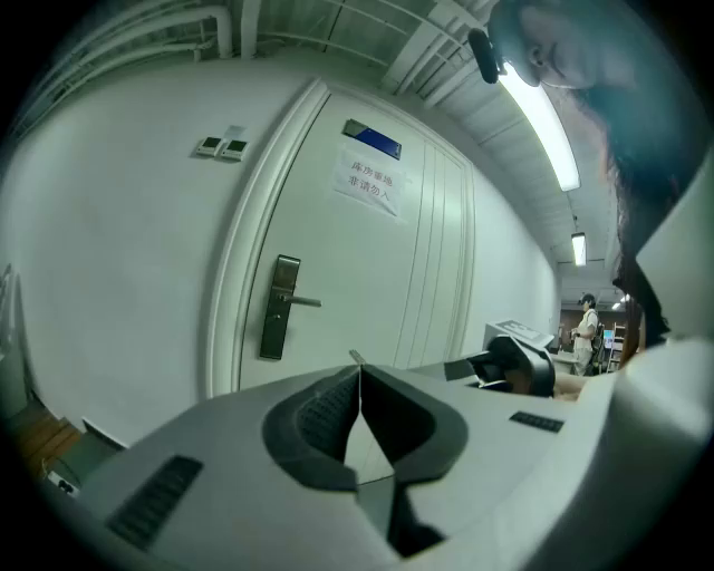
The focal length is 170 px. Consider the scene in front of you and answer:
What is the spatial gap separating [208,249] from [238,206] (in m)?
0.161

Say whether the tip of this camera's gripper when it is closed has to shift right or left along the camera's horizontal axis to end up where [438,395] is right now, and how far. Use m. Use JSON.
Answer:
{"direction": "right", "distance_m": 0.029}

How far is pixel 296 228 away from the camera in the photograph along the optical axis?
521 mm

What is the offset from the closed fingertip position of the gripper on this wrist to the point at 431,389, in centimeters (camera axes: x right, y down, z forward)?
(2.8, -0.2, -3.9)

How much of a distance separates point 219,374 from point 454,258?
109.6 cm

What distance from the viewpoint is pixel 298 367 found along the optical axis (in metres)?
0.519

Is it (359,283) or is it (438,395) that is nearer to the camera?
(438,395)

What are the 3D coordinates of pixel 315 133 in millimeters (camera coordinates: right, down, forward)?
(-175, -615, 537)

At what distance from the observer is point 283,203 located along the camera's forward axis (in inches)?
19.87

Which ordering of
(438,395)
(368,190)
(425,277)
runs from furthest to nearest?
(425,277) > (368,190) > (438,395)

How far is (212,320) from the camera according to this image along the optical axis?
401 millimetres

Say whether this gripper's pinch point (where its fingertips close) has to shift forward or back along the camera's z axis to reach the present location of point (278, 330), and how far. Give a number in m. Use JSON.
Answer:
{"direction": "forward", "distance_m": 0.380}

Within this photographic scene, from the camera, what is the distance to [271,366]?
0.486 m

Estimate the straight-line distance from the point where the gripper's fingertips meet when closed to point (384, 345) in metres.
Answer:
0.570

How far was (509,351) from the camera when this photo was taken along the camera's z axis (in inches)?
4.45

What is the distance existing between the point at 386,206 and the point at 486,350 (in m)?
0.643

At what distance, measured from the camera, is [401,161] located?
683mm

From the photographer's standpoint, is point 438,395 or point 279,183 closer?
point 438,395

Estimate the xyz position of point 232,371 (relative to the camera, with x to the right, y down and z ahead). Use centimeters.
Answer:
(-40.7, 28.4, 43.5)

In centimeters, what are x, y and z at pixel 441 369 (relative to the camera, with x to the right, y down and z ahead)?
(6.7, 6.9, 12.1)

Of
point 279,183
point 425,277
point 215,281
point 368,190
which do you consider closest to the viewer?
point 215,281

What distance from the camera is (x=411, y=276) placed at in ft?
2.256

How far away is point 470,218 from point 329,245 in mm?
841

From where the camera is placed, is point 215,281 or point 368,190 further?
point 368,190

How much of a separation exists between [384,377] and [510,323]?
0.176 metres

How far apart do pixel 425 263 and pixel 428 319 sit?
25.3 centimetres

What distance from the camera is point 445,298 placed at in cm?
76.6
